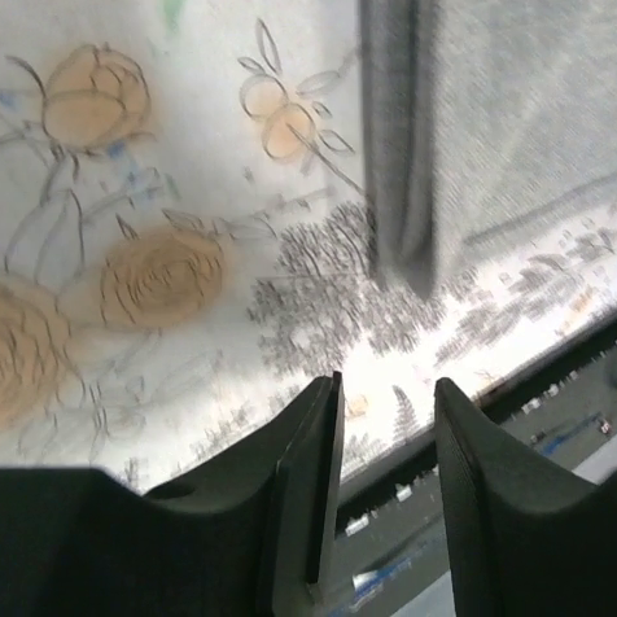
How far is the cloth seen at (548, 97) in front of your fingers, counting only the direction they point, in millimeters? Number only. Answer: 77
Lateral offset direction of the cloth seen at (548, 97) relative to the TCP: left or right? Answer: right
